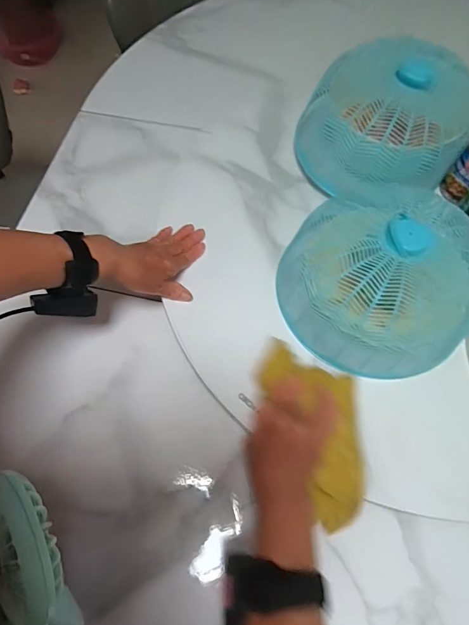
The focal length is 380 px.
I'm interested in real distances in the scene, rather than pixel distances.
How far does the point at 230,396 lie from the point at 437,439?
0.824 feet

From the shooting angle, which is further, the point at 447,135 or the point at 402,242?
the point at 447,135

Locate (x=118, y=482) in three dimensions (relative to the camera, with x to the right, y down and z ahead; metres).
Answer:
(-0.141, 0.205, 0.426)

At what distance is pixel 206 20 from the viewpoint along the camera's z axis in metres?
0.86

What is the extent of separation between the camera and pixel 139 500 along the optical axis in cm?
41.9

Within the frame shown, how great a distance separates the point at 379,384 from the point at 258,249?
9.42 inches

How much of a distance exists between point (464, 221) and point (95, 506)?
1.781ft

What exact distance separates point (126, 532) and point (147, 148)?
0.61m

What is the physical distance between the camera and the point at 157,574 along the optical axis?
38.7 cm

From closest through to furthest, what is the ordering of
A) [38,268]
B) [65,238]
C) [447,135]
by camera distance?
1. [38,268]
2. [65,238]
3. [447,135]

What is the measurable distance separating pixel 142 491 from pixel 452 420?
1.221 ft

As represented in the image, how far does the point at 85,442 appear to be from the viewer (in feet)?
1.46

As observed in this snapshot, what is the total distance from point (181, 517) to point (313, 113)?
583 millimetres

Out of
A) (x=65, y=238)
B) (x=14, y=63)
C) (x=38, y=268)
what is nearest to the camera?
(x=38, y=268)

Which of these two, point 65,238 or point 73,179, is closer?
point 65,238

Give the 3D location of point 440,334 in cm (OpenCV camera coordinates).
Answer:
(23.5, 2.9, 45.2)

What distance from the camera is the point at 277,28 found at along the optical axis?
3.027ft

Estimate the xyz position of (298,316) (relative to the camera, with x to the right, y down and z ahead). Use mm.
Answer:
(76, 8, 474)

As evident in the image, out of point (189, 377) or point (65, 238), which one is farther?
point (189, 377)

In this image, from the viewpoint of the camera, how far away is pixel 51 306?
15.91 inches

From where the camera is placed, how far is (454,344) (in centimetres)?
45.8

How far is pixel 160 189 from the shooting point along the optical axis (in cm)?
63.0

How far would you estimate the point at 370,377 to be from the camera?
1.498 feet
